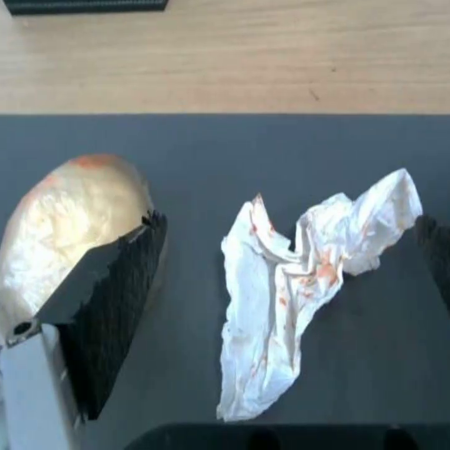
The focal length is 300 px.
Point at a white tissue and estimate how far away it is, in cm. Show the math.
Position in the image: (278, 286)
Edges: (230, 231), (324, 303)
Size in pixels = sqrt((324 - 230)^2 + (303 - 231)^2) = 118 px
True size: about 6.2 cm
Depth = focal length * true size / size in pixels = 300 * 6.2 / 118 = 15.8 cm
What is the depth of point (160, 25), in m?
0.343
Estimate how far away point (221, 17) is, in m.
0.343
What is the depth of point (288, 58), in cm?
30.1
